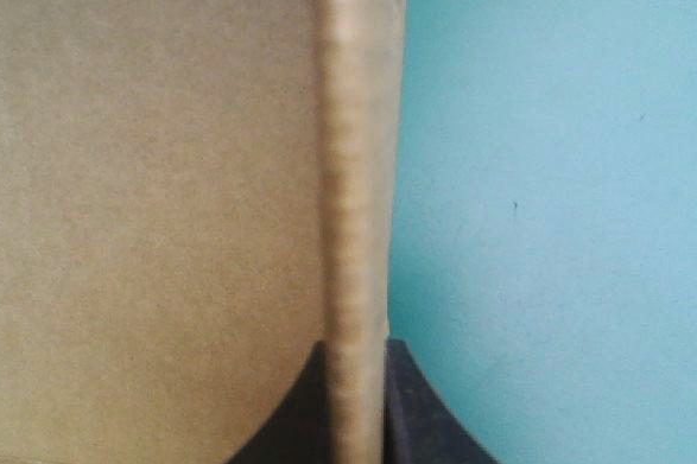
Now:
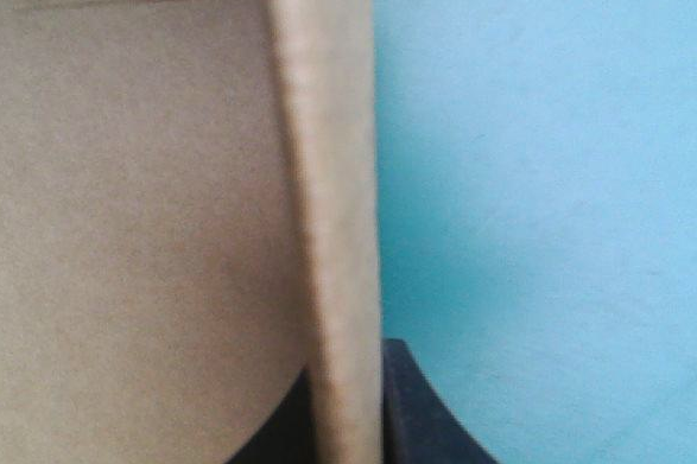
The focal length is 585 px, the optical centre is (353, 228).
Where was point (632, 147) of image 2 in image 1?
[450, 234]
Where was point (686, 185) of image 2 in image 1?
[481, 252]
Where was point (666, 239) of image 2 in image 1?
[475, 281]
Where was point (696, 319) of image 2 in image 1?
[498, 325]
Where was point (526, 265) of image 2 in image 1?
[402, 299]
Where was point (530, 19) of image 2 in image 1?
[393, 176]
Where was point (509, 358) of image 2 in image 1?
hidden
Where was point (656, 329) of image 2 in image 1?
[476, 332]
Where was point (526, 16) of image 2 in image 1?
[391, 175]
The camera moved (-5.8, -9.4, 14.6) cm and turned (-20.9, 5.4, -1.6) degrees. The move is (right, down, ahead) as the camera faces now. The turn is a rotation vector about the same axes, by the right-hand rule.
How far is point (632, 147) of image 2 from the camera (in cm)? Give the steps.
Same point in image 1: (450, 234)
Lens distortion: small
Without the rotation = (450, 234) rotated by (20.9, -5.4, 1.6) degrees = (401, 15)
Shift in x = 401 - 632 = -231 px
Pixels from centre = 401 - 353 = 48 px
Depth = (focal length * move right - pixels from centre * move ahead) / shift = (585 * (-5.8) - 48 * 14.6) / (-231) = (-3393 - 700.8) / (-231) = -4093.8 / (-231) = 17.7 cm
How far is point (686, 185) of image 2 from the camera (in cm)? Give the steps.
Same point in image 1: (481, 252)
Lens distortion: small
Without the rotation = (481, 252) rotated by (20.9, -5.4, 1.6) degrees = (431, 36)
Shift in x = 431 - 686 = -255 px
Pixels from centre = 431 - 353 = 78 px
Depth = (focal length * move right - pixels from centre * move ahead) / shift = (585 * (-5.8) - 78 * 14.6) / (-255) = (-3393 - 1138.8) / (-255) = -4531.8 / (-255) = 17.8 cm
